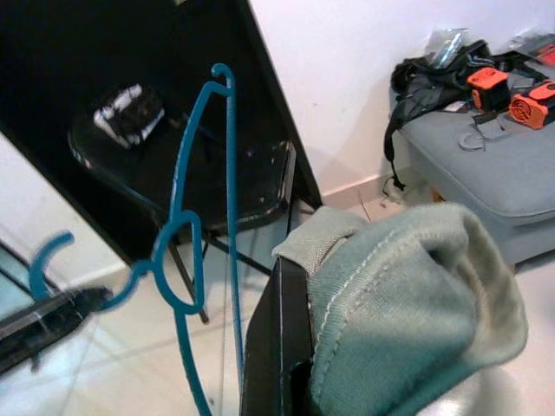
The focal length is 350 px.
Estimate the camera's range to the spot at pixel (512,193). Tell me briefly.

In camera coordinates, the spot at pixel (512,193) has a depth of 682 millimeters.

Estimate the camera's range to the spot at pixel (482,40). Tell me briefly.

In camera coordinates, the spot at pixel (482,40) has a depth of 947 millimeters.

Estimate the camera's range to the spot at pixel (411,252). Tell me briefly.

In camera coordinates, the spot at pixel (411,252) has a depth of 72 millimeters.

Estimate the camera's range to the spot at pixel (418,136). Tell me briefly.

In camera coordinates, the spot at pixel (418,136) has a depth of 916 millimeters.

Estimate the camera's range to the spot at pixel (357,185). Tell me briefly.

In camera coordinates, the spot at pixel (357,185) has a depth of 1262 millimeters.

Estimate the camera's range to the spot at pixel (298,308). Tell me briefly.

In camera coordinates, the spot at pixel (298,308) has a depth of 78 millimeters.

